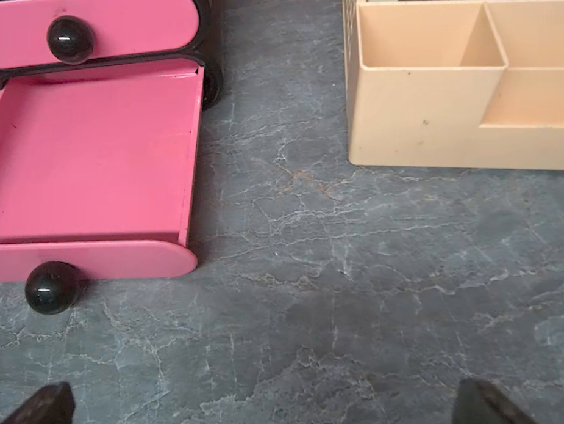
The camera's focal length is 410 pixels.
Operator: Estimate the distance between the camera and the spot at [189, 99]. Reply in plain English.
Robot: It's 13.8 in away.
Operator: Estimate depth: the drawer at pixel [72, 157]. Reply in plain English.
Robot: It's 12.8 in away.
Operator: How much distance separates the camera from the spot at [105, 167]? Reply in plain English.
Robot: Close to 12.6 in.
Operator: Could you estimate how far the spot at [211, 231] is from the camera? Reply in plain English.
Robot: Looks like 11.9 in.
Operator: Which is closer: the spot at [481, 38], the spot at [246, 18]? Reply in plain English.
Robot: The spot at [481, 38] sits closer.
